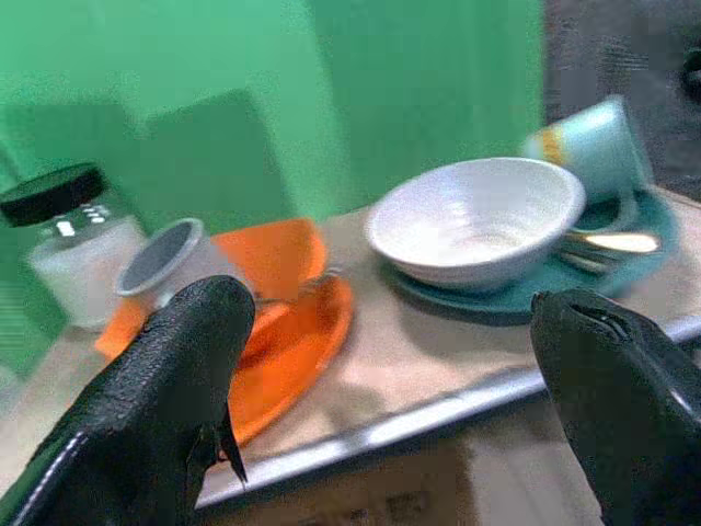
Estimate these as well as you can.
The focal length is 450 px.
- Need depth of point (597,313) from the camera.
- Approx. 80mm.
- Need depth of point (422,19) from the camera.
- Approx. 452mm.
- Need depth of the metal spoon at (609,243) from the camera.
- Approx. 322mm.
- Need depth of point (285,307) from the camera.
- Approx. 312mm.
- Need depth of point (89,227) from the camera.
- Approx. 417mm.
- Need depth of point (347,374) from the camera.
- Approx. 322mm.
